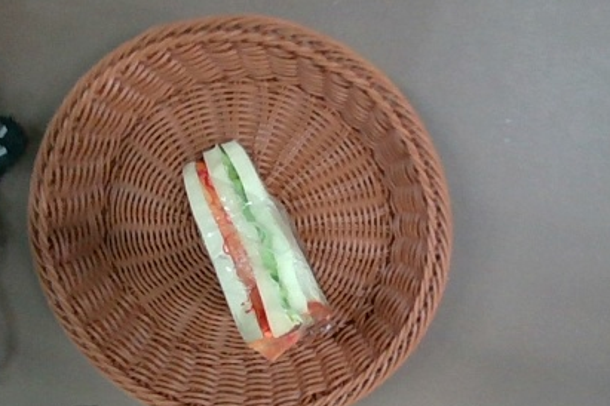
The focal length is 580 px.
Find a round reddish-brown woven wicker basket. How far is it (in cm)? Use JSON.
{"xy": [339, 147], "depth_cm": 41.6}
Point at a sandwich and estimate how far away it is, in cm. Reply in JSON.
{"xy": [273, 292], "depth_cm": 34.0}
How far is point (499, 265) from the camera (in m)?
0.45
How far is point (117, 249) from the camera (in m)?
0.44
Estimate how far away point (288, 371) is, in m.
0.45
